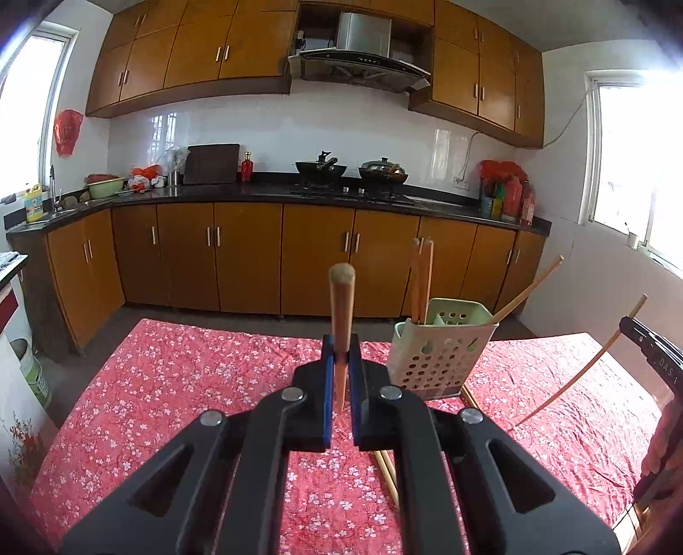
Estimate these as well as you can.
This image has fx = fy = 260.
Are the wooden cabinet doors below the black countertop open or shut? Shut
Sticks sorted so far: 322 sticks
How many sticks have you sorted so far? 322 sticks
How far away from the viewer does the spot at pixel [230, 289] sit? Along the camera's viewing axis, the spot at pixel [230, 289] is 1.47 m out.
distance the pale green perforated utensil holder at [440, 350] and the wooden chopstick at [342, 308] A string stretched from the pale green perforated utensil holder at [440, 350] to the wooden chopstick at [342, 308] would measure 0.27 m.
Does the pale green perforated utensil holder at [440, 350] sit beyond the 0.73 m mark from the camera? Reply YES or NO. NO.
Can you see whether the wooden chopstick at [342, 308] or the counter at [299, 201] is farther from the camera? Of the wooden chopstick at [342, 308] and the counter at [299, 201], the more remote from the camera is the counter.
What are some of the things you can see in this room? Cabinets, range hood, pans, windows, table, basket, wooden sticks
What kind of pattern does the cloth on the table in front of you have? It has a print of small, pale flowers on a reddish-pink background.
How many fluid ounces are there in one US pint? There are 16 US fluid ounces in one US pint.
